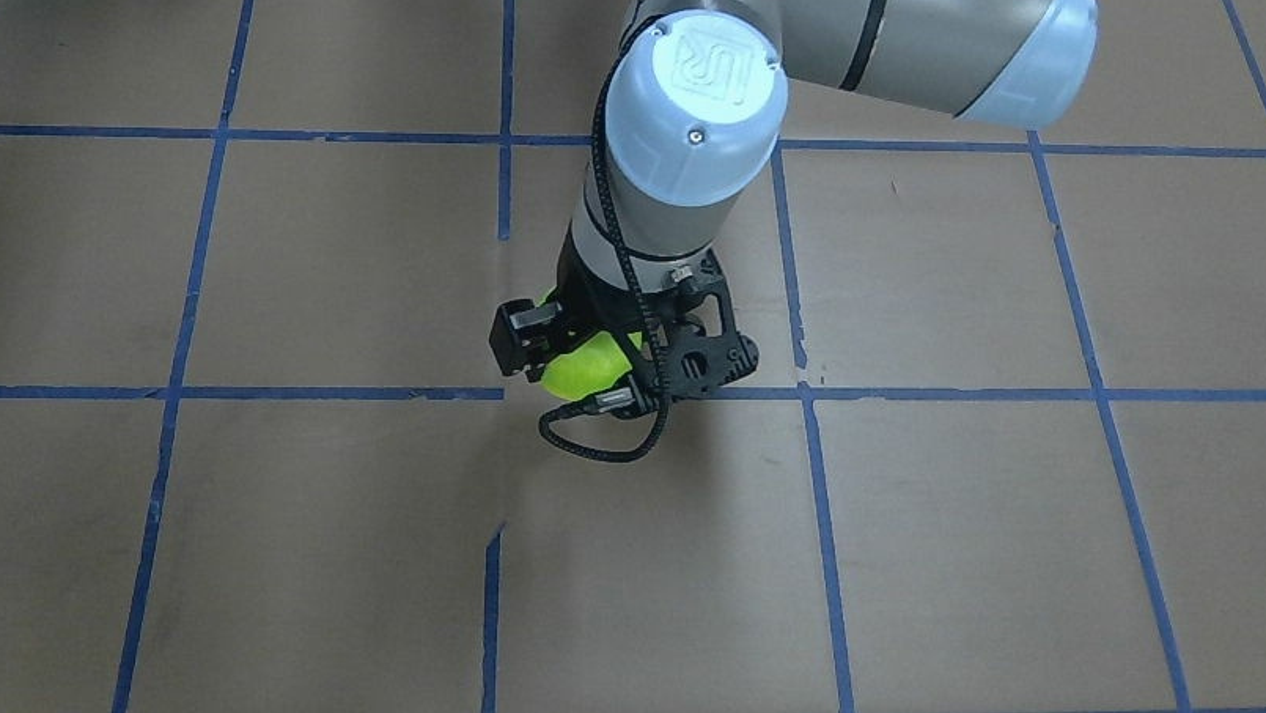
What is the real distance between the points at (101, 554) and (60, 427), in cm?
10.7
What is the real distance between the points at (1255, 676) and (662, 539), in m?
0.426
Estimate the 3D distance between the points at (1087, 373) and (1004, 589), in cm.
19.4
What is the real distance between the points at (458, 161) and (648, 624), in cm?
41.5
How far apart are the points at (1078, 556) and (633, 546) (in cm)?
32.9
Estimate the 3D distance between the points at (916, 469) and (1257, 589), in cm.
25.5
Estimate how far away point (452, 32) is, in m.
1.028
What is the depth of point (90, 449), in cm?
81.5
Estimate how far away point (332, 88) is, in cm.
98.7
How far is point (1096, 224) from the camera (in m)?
0.951
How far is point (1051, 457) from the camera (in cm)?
84.5
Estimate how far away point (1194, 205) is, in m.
0.973
